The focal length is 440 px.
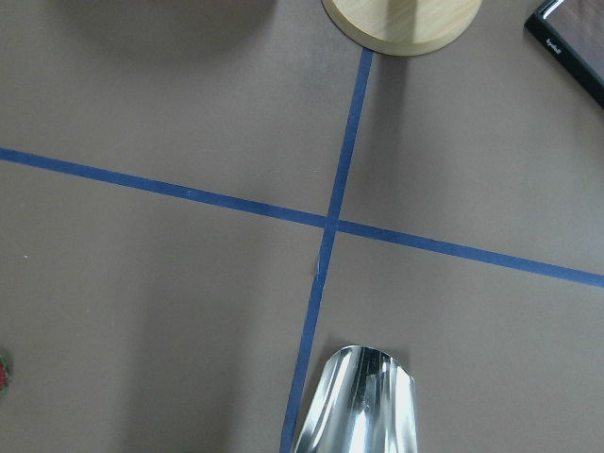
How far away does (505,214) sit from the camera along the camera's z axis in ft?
1.225

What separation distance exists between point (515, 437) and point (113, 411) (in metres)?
0.327

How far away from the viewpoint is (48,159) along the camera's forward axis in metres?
0.365

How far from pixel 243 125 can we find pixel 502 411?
0.321m

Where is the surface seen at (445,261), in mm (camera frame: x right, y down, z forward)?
(120, 31, 368)

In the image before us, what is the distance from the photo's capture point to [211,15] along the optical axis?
0.381 metres

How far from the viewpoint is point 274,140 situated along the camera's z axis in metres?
0.373

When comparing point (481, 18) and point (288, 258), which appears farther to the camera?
point (481, 18)

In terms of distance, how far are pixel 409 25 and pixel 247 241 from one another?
0.231 metres

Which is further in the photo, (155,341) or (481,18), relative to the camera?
(481,18)

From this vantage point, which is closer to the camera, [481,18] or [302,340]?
[302,340]

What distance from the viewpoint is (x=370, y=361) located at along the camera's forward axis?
35.0cm

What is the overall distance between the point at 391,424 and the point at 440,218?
0.170m

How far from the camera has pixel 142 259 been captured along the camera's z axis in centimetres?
36.1

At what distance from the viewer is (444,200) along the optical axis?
1.223 feet

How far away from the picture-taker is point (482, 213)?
373 millimetres

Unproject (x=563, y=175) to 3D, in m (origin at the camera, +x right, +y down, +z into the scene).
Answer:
(0.226, -0.043, 0.378)

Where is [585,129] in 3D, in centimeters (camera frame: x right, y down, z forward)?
(24.8, -8.4, 38.2)

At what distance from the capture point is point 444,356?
1.185ft

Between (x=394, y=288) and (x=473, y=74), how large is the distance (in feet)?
0.659

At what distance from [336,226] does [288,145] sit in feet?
0.265
